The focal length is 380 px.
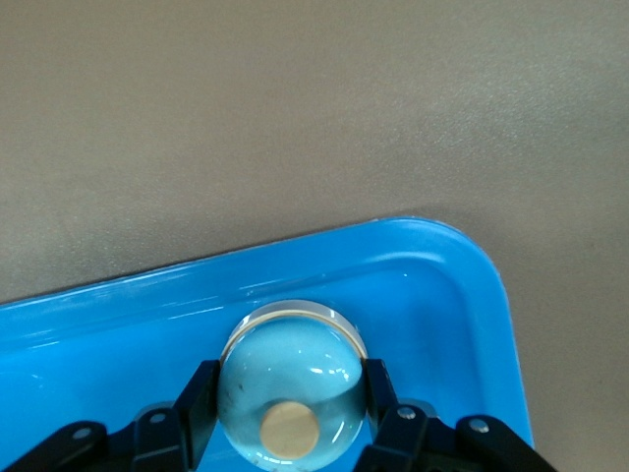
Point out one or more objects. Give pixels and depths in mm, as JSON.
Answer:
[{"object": "blue bell", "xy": [295, 369], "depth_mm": 131}, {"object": "tray", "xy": [461, 258], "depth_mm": 132}]

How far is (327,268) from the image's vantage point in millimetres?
134

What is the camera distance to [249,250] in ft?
0.440

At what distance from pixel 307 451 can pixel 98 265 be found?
121 millimetres

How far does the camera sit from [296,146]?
0.161m

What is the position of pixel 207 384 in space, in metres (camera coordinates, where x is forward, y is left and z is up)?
(0.137, 0.039, -0.054)

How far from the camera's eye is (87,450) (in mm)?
98

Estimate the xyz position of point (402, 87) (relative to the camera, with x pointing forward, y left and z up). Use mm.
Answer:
(156, -35, 62)

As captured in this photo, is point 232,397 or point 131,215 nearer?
point 232,397

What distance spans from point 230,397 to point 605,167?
17.4cm

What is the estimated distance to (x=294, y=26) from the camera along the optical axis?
155mm

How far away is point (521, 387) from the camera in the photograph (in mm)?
136

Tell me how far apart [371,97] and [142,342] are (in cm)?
14.5

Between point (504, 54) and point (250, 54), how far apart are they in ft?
0.342

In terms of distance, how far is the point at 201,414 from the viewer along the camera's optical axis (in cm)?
12.9

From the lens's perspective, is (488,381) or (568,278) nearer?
(488,381)

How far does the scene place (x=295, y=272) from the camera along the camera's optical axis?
0.135m
